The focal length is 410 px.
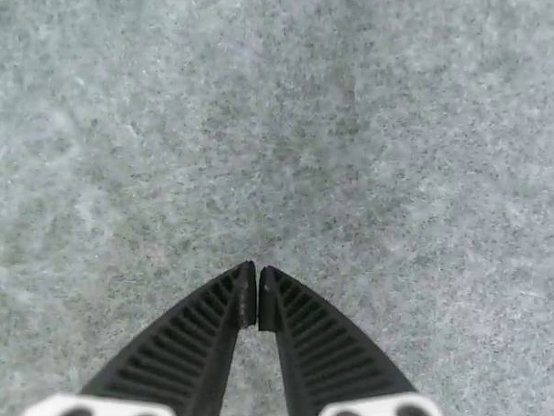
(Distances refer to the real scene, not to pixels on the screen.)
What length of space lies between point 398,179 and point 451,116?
3.4cm

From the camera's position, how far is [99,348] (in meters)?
0.169

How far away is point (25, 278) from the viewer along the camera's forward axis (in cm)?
16.9

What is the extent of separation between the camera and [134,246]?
17.0cm

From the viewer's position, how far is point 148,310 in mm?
170

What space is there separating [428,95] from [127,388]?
154 mm

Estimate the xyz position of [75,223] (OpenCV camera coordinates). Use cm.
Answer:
(-8.3, 0.6, 17.0)

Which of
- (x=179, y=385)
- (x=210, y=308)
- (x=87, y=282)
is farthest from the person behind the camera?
(x=87, y=282)

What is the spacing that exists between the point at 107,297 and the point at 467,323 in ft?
0.486

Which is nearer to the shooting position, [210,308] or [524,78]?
[210,308]

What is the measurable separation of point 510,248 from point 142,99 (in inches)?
6.46

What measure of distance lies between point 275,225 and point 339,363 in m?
0.087

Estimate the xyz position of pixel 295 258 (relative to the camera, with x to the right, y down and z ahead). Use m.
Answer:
(0.008, 0.021, 0.172)

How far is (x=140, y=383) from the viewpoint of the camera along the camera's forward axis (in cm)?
8.2

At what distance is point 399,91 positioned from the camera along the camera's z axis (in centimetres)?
17.2

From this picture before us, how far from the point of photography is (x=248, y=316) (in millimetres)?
118

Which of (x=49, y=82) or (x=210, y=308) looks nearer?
(x=210, y=308)

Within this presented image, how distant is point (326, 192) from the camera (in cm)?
17.2

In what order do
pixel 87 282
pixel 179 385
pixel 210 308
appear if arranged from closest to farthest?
pixel 179 385 → pixel 210 308 → pixel 87 282

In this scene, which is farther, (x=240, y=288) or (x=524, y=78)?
(x=524, y=78)

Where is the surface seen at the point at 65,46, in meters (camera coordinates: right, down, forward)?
(-0.087, -0.067, 0.170)

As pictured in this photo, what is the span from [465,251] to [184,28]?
5.83 inches

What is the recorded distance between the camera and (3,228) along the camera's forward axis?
169mm
